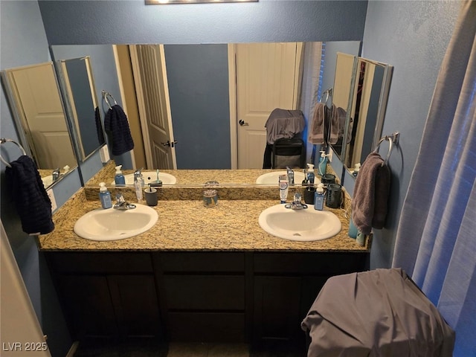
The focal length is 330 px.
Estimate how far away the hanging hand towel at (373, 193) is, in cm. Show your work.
Edges: (376, 152), (367, 234)
Actual size ≈ 35.7 cm
Size in pixels = √((376 - 367)² + (234 - 152)²) = 82 px
Distance from the camera = focal length · actual size / size in pixels = 330 · 35.7 / 82 = 143.7 cm
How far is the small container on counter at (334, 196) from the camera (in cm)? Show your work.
Edges: (333, 183), (333, 208)
Actual size ≈ 15.6 cm
Size in pixels = 208 - 183 = 25 px
Distance from the camera = focal length · actual size / size in pixels = 330 · 15.6 / 25 = 205.9 cm
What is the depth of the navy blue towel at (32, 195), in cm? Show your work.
Edges: (18, 157), (47, 234)
Actual size ≈ 37.2 cm
Size in pixels = √((47 - 18)² + (234 - 157)²) = 82 px
Distance from the camera = focal length · actual size / size in pixels = 330 · 37.2 / 82 = 149.7 cm
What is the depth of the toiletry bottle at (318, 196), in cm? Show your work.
Edges: (320, 183), (319, 210)
Actual size ≈ 16.4 cm
Size in pixels = √((320 - 319)² + (210 - 183)²) = 27 px
Distance from the camera = focal length · actual size / size in pixels = 330 · 16.4 / 27 = 200.4 cm
